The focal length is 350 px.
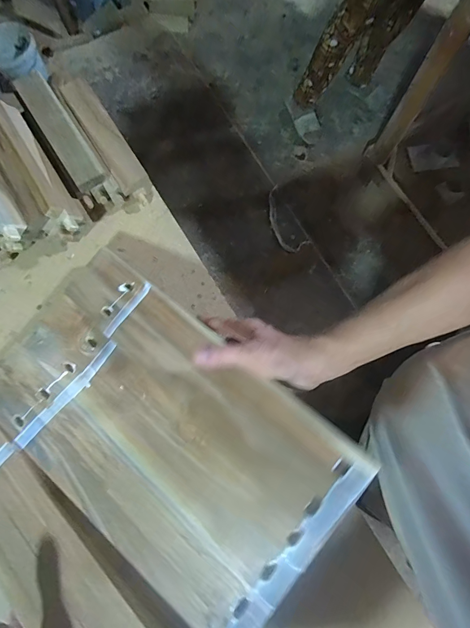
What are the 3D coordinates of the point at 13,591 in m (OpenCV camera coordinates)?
(-0.229, 0.287, 0.360)

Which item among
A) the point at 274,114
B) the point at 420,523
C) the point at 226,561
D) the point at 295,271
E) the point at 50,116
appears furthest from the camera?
the point at 274,114

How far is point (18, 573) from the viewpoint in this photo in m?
0.368

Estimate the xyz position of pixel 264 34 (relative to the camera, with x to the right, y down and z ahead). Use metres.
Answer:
(0.141, -1.339, 1.713)

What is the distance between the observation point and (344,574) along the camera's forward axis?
1.556ft

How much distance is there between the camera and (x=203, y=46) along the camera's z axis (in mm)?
1669

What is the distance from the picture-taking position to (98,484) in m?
0.415

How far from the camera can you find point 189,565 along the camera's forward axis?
0.378m

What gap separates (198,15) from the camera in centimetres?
170.1

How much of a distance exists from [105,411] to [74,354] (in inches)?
3.59

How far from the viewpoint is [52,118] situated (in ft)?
1.738

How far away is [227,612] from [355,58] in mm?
1860

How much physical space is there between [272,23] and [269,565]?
216.9cm

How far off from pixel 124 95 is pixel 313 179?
3.061 feet

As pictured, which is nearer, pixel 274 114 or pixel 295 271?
pixel 295 271

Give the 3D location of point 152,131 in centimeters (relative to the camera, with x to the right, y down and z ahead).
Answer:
(-36.5, -80.1, 156.0)

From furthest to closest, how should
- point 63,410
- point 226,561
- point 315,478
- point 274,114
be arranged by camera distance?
point 274,114
point 63,410
point 226,561
point 315,478

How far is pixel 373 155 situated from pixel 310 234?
38.6 centimetres

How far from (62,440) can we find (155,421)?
0.399 ft

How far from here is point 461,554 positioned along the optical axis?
0.239 m

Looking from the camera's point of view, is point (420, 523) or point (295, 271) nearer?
point (420, 523)

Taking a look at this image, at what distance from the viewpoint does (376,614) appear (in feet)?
1.523
